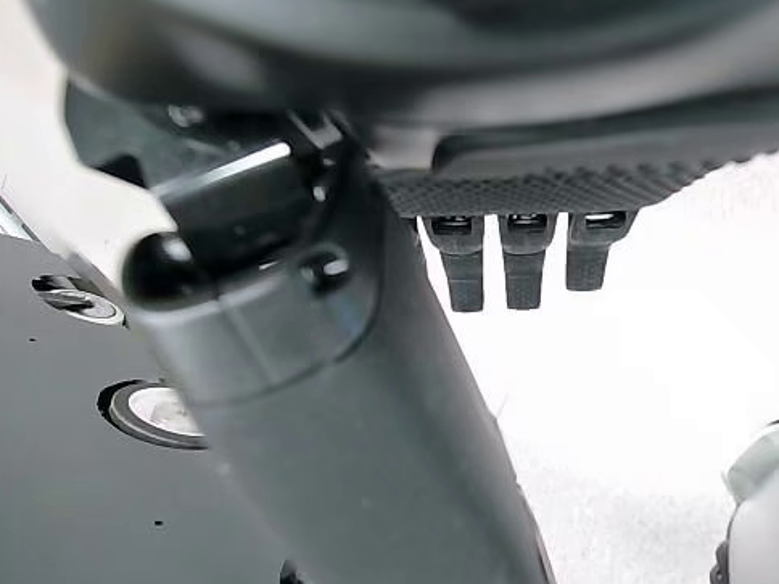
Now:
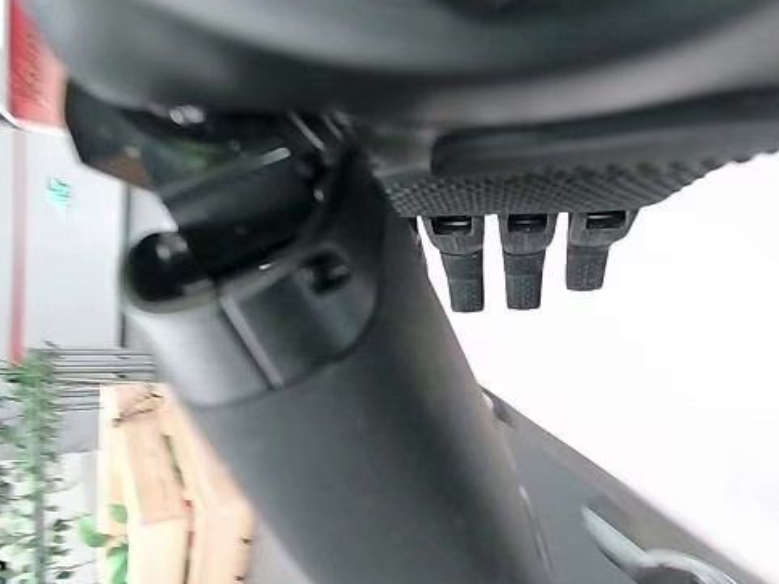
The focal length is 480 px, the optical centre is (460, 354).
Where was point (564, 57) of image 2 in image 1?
on the gripper
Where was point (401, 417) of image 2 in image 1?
on the gripper
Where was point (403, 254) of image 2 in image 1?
on the gripper
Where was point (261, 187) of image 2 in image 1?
on the gripper
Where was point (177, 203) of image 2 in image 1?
on the gripper
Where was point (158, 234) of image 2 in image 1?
on the gripper
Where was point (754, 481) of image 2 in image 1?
hidden
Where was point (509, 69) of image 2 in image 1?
on the gripper
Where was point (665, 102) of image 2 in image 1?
on the gripper
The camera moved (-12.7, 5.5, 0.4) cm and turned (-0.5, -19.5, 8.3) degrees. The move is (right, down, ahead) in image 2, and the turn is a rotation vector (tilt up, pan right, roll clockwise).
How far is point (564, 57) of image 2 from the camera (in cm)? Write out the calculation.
In image 1: it moves with the camera, so can't triangulate
Estimated depth: about 4.6 cm
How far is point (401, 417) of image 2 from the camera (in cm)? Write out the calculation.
In image 1: it moves with the camera, so can't triangulate
Estimated depth: about 5.8 cm
